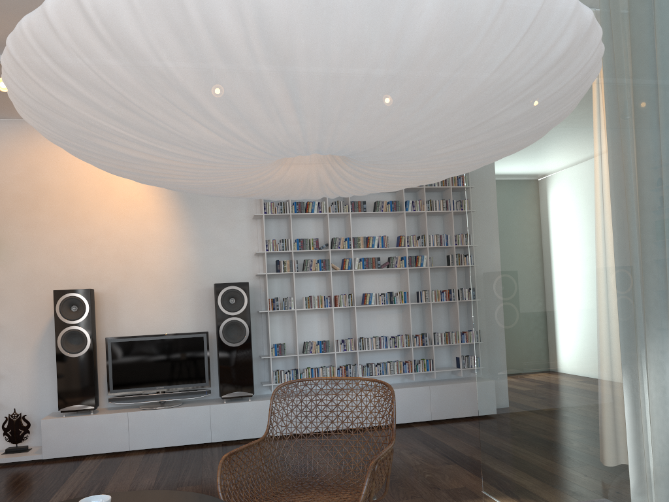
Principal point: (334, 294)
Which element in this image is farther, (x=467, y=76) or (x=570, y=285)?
(x=570, y=285)

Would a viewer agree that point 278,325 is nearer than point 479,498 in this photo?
No

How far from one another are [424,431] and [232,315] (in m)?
1.88

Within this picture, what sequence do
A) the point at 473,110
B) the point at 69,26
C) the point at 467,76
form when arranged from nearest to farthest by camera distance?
the point at 69,26 < the point at 467,76 < the point at 473,110

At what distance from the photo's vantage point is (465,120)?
1250mm

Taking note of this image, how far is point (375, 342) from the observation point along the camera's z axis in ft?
17.1

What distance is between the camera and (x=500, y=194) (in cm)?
290

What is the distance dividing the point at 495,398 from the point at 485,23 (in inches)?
93.2

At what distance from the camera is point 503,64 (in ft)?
3.57

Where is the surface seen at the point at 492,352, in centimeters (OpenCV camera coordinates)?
(84, 31, 305)

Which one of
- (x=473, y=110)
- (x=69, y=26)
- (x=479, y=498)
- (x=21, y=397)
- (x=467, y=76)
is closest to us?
(x=69, y=26)

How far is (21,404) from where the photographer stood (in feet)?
15.7

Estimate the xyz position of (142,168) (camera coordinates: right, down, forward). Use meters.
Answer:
(-0.49, -0.32, 1.49)

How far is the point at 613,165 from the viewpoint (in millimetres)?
2094

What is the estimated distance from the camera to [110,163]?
1518 millimetres

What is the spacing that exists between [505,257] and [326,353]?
2.73 metres

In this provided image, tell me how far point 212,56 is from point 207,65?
24 millimetres

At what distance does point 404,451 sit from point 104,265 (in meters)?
2.93

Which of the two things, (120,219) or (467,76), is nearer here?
(467,76)

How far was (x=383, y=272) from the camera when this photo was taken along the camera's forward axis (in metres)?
5.48

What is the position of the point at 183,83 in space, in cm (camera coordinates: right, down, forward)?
(-27, -38, 104)

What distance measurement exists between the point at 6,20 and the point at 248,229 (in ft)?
7.97

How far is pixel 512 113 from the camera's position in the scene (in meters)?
1.28
